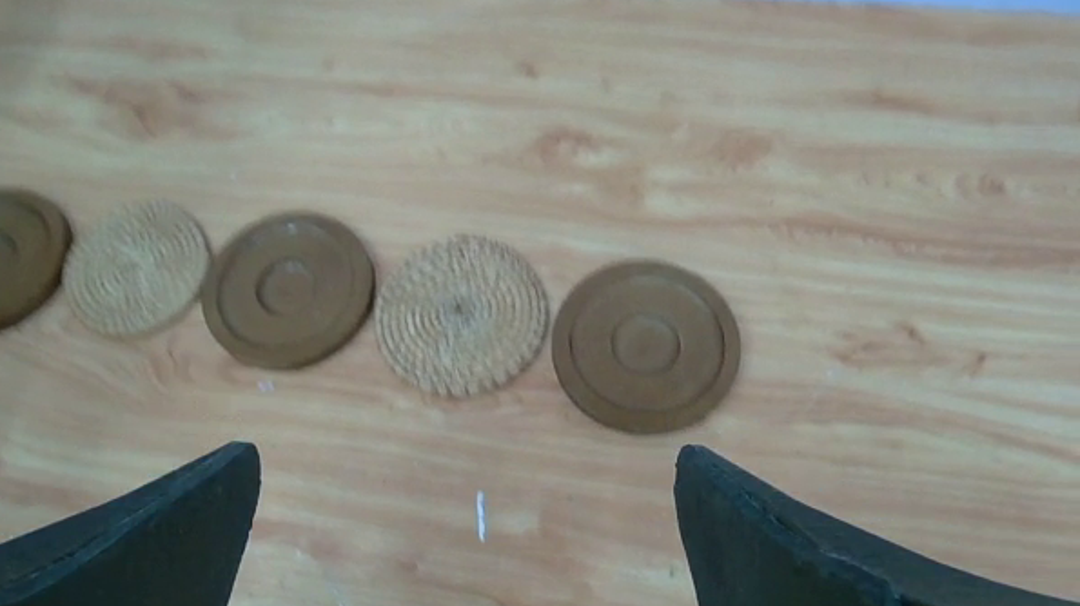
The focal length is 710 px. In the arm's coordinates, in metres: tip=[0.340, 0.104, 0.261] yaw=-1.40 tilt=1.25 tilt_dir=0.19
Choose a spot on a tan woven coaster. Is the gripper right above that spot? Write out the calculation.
Tan woven coaster: at (137, 269)
Going straight down, the gripper lands at: (506, 578)
Offset right in the image ≈ -0.244 m
Offset up in the image ≈ 0.196 m
Image right, in the arm's axes = (cos(yaw), sin(yaw)) = (cos(-1.40), sin(-1.40)) = (0.170, -0.985)
Image up, in the arm's axes = (-sin(yaw), cos(yaw)) = (0.985, 0.170)
Move = offset right * image right + offset up * image up = -0.244 * (0.170, -0.985) + 0.196 * (0.985, 0.170) = (0.152, 0.274) m
New position = tip + move = (0.340, 0.104) + (0.152, 0.274) = (0.492, 0.378) m
Distance to move = sqrt(0.152^2 + 0.274^2) = 0.313 m
Lined up (within 0.02 m)? 0.313 >= 0.02, so no
